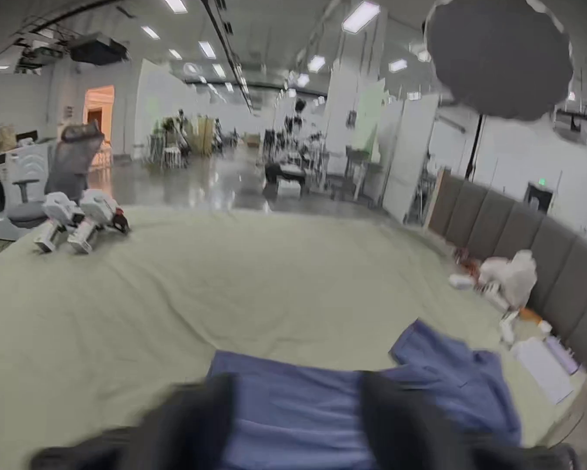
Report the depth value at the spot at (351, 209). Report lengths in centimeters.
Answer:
349.9
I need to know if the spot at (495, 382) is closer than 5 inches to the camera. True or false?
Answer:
False.
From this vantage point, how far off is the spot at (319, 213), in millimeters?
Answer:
3019
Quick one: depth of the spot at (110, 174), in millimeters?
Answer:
4260
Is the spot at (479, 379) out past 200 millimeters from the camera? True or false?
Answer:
True.
